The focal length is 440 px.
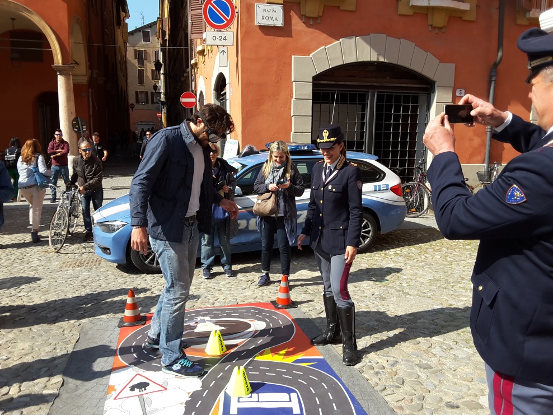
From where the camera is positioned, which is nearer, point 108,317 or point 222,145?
point 108,317

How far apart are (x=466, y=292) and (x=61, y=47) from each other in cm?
1548

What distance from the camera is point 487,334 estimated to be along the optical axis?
167cm

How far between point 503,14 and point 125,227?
412 inches

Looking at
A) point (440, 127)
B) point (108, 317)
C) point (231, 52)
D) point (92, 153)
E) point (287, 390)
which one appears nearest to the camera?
point (440, 127)

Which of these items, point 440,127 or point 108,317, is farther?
point 108,317

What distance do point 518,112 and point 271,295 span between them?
961 cm

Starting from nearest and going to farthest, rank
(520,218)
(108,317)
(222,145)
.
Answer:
1. (520,218)
2. (108,317)
3. (222,145)

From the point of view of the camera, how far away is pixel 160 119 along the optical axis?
3932 cm

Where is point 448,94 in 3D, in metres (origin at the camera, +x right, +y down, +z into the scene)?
(4.34, -2.84, 11.20)

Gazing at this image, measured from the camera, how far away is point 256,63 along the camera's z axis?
10032 mm

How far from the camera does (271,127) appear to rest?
10.3 metres

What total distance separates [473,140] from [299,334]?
922 centimetres

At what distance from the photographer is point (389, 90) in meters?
11.2

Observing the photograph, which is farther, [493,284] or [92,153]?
[92,153]

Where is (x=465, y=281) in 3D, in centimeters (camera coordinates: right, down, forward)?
(257, 101, 603)

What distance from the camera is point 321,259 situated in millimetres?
3996

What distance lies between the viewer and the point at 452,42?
36.4 feet

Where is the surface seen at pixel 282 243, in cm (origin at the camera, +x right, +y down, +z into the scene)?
(8, 47, 569)

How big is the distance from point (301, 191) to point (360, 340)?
2.16 metres

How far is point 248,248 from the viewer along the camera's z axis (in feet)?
21.7

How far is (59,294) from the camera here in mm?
5456

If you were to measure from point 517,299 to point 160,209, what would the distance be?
2456mm
